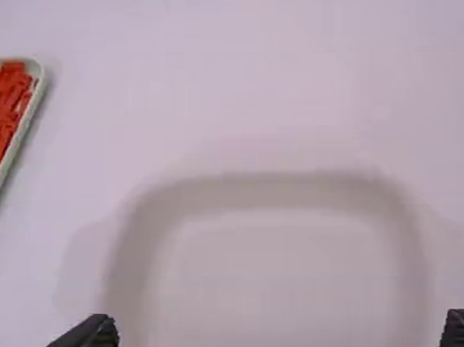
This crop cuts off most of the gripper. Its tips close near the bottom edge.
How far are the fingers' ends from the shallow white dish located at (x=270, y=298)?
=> approximately 7.7in
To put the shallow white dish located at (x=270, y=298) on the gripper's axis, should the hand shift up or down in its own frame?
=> down
